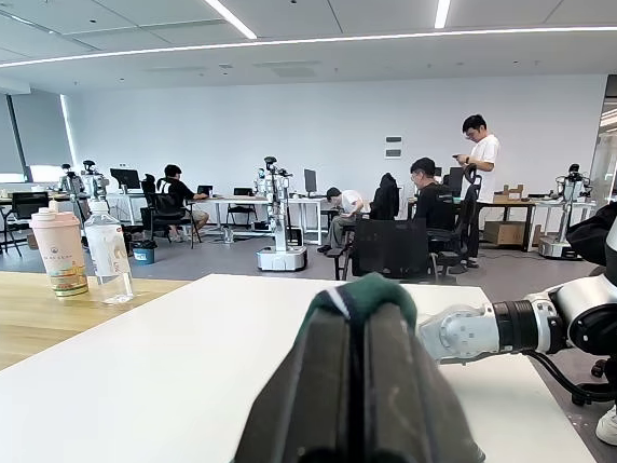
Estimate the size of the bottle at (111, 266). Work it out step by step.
True span ≈ 21.6 cm
Edge pixels: (97, 201), (119, 302)
Span in pixels = √((119 - 97)² + (302 - 201)²) = 103 px
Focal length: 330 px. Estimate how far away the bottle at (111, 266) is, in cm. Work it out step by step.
Depth = focal length × true span / span in pixels = 330 × 21.6 / 103 = 69.2 cm
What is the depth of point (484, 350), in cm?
35.7
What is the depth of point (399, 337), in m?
0.07
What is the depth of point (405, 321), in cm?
8.1
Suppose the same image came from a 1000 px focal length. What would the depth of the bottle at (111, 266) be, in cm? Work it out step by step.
Depth = focal length × true span / span in pixels = 1000 × 21.6 / 103 = 209.7 cm
